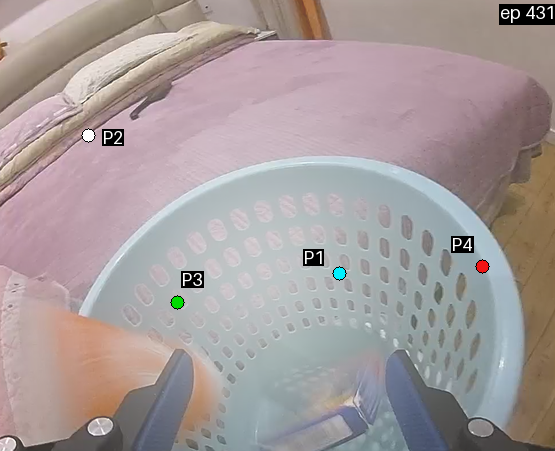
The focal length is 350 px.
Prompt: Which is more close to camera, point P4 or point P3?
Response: Point P4, it seems.

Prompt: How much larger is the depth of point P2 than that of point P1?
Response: Roughly 100.8 cm.

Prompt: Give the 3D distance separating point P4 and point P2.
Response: I get 152.3 cm.

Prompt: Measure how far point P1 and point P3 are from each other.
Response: 14.1 cm

